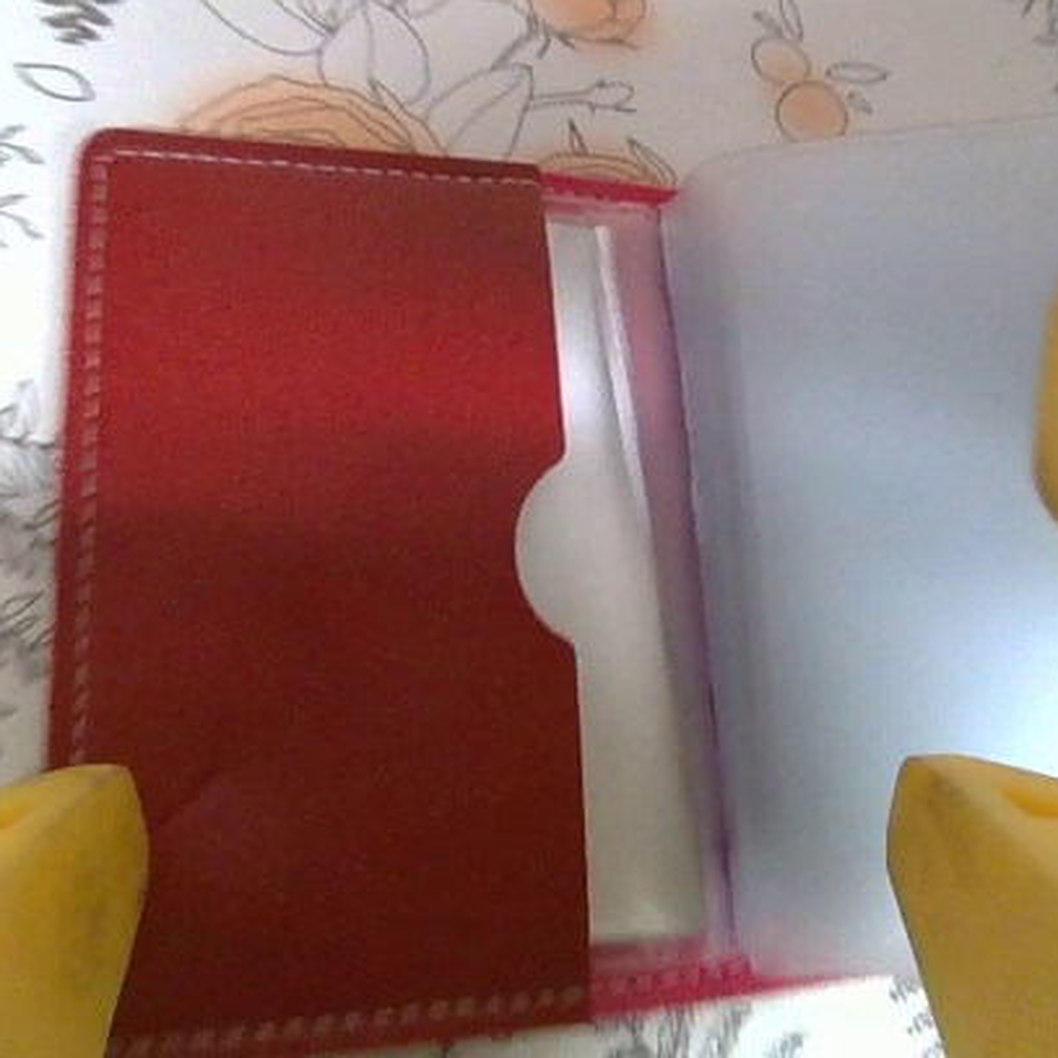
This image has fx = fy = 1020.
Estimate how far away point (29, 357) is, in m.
0.121
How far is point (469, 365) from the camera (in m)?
0.125
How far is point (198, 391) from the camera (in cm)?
11.7
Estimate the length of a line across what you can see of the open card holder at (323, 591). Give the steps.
Actual size ≈ 10.4 cm
Edge pixels: (645, 191), (684, 998)
Size in pixels = √((684 − 645)² + (998 − 191)²) = 808 px
